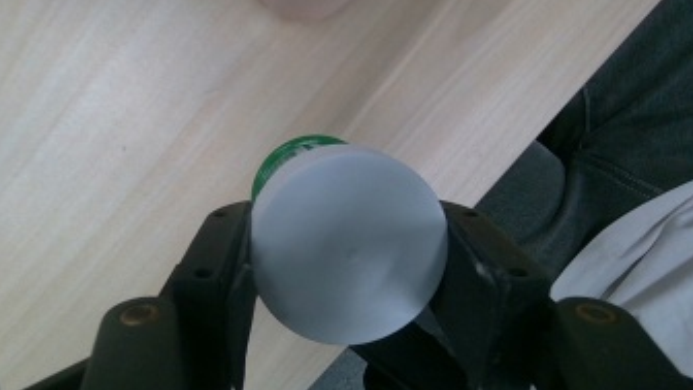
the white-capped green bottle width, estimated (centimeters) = 4
